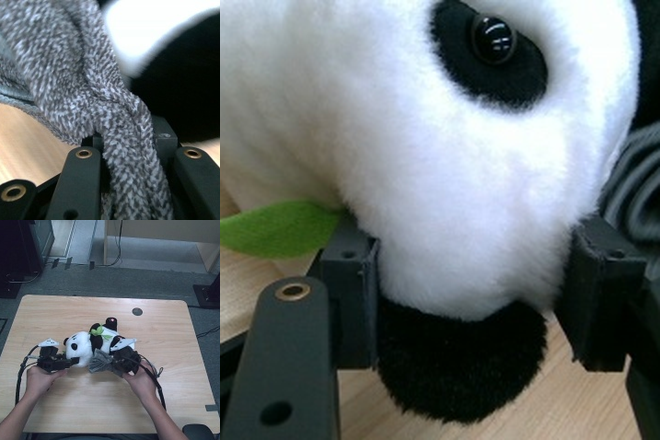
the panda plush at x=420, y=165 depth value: 9 centimeters
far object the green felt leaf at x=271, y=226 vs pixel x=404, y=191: the green felt leaf at x=271, y=226
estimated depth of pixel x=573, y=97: 9 centimeters
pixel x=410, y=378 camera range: 8 centimeters
